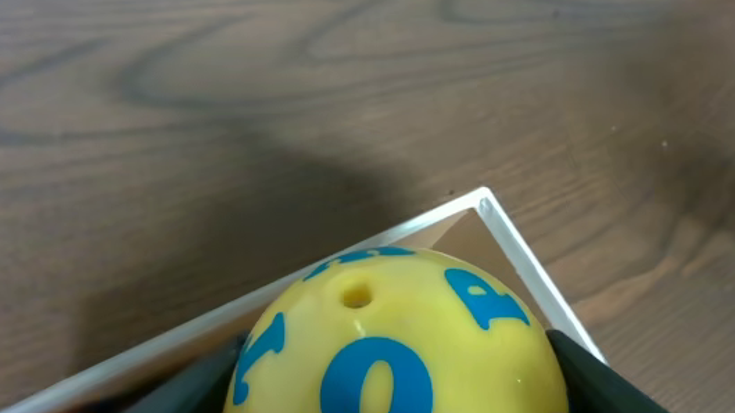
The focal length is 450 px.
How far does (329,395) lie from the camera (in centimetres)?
6.7

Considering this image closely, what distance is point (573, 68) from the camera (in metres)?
0.369

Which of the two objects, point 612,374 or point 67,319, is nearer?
point 612,374

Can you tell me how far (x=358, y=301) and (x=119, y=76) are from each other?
0.263 m

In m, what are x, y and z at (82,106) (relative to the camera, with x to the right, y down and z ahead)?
(-0.162, -0.058, 0.263)

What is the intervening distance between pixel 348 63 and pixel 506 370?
28.2 centimetres

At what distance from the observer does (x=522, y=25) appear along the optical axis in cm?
37.7

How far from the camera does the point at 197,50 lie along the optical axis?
0.296 meters

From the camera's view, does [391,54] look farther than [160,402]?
Yes

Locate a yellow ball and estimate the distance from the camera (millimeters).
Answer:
(395, 363), 68 millimeters

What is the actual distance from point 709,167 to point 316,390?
41.7 cm

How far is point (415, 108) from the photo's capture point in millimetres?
315

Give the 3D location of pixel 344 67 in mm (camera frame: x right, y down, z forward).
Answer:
(-16, -98, 316)

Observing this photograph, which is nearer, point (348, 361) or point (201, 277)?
point (348, 361)

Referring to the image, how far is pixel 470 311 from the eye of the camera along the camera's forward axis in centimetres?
7.4

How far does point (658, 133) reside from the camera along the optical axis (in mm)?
360

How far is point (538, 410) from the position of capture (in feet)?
0.225

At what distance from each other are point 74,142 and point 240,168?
8.9cm
